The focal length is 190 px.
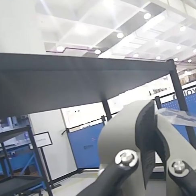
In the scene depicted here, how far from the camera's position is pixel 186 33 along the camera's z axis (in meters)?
5.419

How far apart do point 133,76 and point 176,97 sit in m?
0.149

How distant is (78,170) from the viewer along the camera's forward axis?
4472 millimetres

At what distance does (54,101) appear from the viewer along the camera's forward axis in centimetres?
53.4

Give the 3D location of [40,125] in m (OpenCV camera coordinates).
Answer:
(-1.155, 0.572, 4.317)

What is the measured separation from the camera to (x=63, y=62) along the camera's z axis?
348 millimetres

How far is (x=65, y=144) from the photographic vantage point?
449.3 cm

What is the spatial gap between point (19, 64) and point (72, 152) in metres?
4.426

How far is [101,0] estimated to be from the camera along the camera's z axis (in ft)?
13.767

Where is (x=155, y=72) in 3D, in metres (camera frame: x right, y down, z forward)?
(0.156, -0.072, 0.524)

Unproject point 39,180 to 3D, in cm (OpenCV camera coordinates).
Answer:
(-36.3, 51.6, 127.7)

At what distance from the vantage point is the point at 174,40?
18.408 feet

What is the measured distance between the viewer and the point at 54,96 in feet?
1.584

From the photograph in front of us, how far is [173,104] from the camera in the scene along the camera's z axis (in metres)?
2.576
